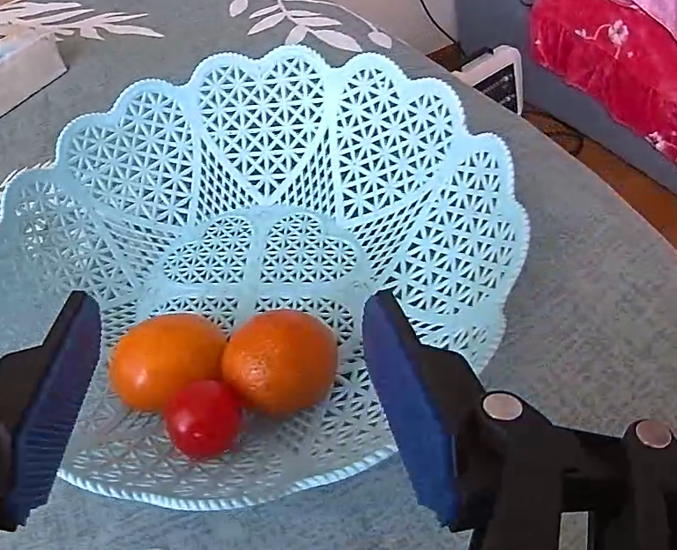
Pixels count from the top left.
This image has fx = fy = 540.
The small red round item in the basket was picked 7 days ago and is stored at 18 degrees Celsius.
> Depth-wise, the point at column 669, row 226 or the tomato near column 203, row 418: which comes first?
the tomato near column 203, row 418
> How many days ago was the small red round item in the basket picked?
The small red round item was picked 7 days ago.
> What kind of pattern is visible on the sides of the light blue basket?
The sides of the basket have an openwork lattice pattern with star-like shapes.
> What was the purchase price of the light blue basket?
The photo cannot show its price.
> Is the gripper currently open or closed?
The gripper is open, with its two jaws held apart.
> Would you say the point at column 219, row 488 or the blue basket near column 278, row 136 is farther from the camera?
the blue basket near column 278, row 136
